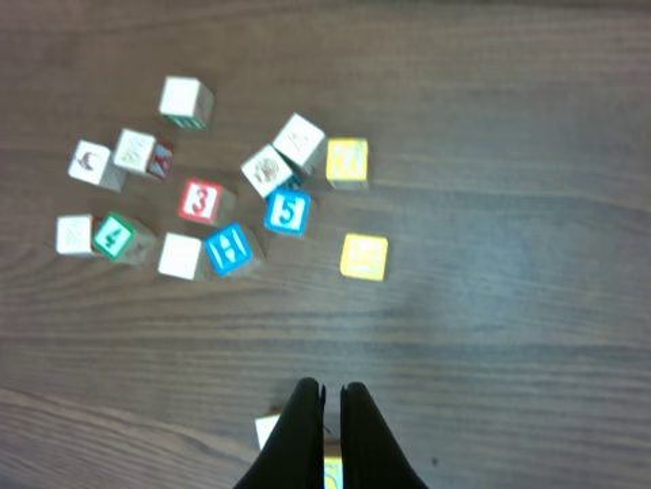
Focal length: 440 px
How far into the scene is the yellow-faced cube @ (349, 150), counting from the camera? ~32.6 cm.
Would you say the small yellow cube @ (364, 256) is less than 40 cm from the gripper's fingertips? Yes.
